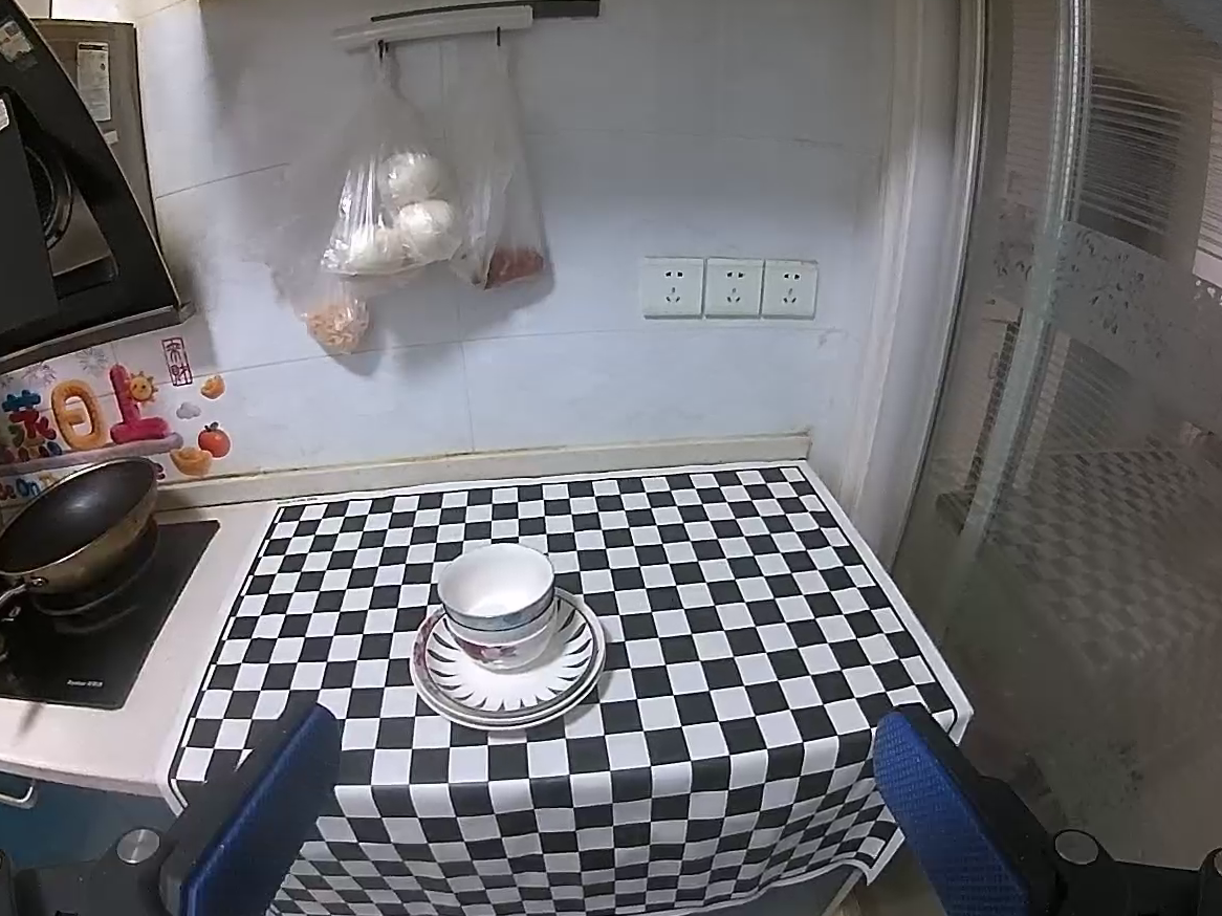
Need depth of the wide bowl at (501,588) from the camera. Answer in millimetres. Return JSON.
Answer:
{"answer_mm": 668}
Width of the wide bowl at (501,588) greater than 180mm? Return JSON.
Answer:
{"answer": false}
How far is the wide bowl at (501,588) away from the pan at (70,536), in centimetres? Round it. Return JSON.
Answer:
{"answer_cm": 82}
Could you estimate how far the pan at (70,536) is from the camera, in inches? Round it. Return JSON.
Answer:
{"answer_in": 32}
